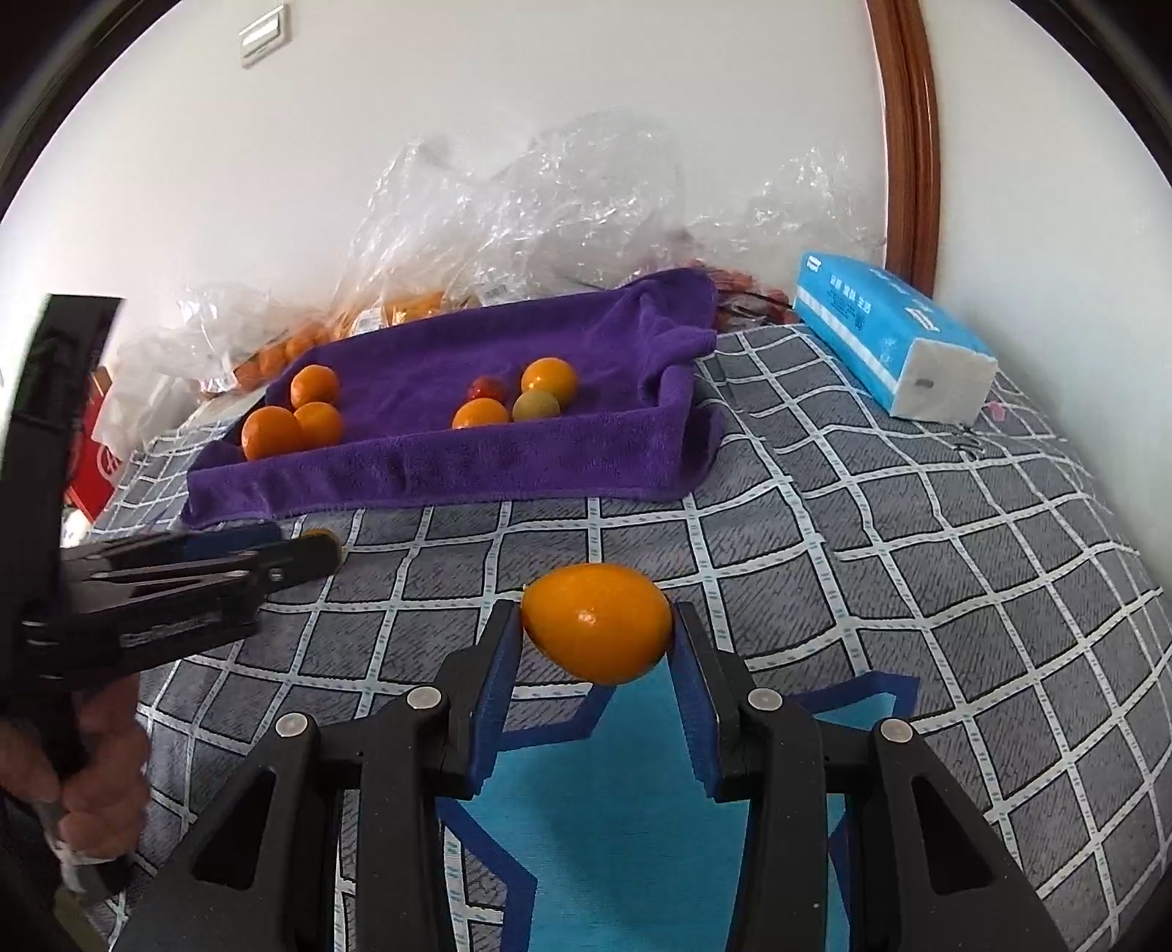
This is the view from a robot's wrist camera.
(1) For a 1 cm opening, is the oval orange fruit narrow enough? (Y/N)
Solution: N
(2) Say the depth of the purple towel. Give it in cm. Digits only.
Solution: 20.6
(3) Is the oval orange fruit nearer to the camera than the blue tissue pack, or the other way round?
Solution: oval orange fruit
